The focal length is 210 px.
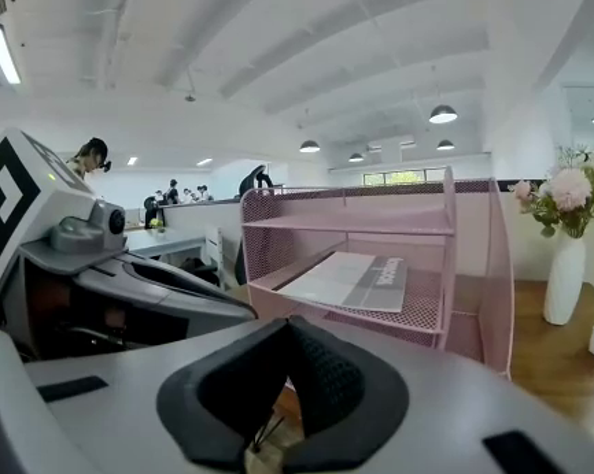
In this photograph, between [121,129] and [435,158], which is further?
[435,158]

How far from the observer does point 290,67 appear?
312.5 cm

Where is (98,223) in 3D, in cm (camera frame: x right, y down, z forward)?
(-12.5, -0.5, 9.9)

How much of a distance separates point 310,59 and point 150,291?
4262 mm

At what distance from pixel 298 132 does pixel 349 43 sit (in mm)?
2966

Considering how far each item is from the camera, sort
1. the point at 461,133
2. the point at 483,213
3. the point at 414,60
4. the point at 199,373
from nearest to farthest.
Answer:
the point at 199,373
the point at 483,213
the point at 414,60
the point at 461,133

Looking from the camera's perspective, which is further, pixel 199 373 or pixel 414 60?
pixel 414 60

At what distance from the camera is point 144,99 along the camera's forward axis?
120.35 inches

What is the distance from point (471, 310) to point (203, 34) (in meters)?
3.954

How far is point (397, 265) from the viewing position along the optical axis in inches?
11.46

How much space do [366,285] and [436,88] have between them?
5.141 metres

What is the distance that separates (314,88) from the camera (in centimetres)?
373.2

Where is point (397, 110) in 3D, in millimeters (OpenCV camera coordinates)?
(2443, -2993, 4158)

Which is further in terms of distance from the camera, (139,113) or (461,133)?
(461,133)

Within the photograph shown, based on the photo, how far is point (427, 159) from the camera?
186.11 inches

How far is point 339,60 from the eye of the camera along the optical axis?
114.38 inches

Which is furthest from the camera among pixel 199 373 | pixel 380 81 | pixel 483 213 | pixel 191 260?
pixel 380 81

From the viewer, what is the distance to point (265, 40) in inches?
96.61

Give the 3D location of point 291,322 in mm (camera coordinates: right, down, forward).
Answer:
(-3, 44, 102)

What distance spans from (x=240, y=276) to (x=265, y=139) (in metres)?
4.728

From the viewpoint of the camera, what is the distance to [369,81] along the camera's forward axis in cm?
335.8

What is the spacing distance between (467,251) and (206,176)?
17.788 feet

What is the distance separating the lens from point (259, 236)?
11.05 inches
